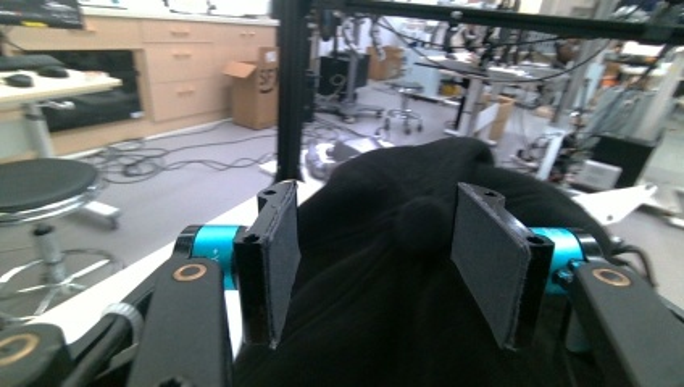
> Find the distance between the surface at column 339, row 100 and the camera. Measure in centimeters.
376.3 centimeters
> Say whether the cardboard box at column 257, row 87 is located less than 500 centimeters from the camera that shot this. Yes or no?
Yes
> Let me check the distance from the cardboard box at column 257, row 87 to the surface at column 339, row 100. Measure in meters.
1.124 meters
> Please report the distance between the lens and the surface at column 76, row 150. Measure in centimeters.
223.3 centimeters
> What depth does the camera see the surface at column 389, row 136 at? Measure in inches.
126.2 inches
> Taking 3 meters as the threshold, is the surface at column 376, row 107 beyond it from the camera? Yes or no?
Yes
